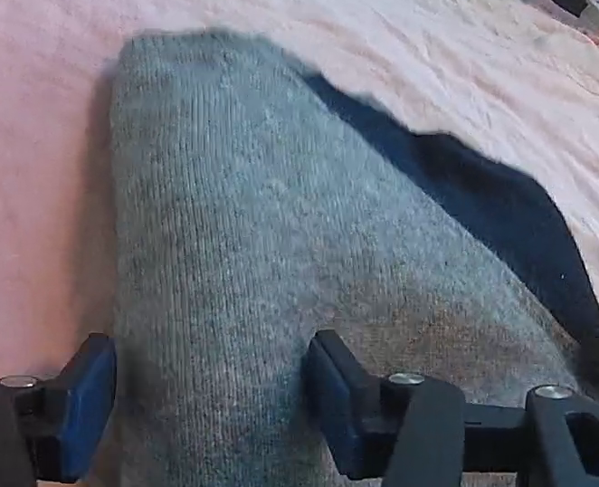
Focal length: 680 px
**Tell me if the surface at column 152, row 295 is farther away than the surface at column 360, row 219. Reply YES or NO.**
NO.

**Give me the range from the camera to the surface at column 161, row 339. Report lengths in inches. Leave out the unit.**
6.2

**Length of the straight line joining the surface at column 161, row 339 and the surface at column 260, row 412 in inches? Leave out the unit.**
1.2

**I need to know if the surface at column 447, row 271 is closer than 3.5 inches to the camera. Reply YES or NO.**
NO.

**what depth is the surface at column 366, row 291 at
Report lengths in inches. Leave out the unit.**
7.5

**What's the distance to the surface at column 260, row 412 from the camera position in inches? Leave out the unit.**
5.7

